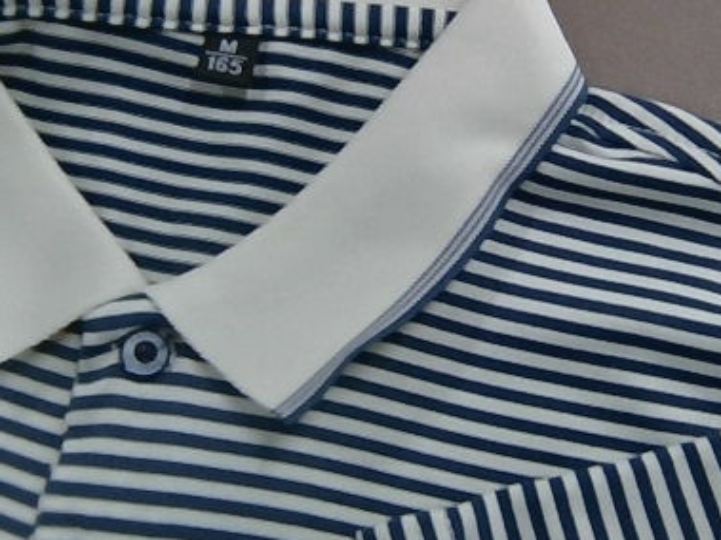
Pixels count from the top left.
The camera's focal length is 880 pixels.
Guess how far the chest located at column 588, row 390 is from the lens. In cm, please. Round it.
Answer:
21 cm
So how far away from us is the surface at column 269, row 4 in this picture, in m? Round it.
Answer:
0.23 m
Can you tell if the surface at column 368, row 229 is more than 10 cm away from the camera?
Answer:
Yes
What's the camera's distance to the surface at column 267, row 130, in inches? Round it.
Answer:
9 in
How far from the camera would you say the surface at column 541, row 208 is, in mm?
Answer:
216 mm
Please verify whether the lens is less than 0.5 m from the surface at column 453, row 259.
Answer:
Yes
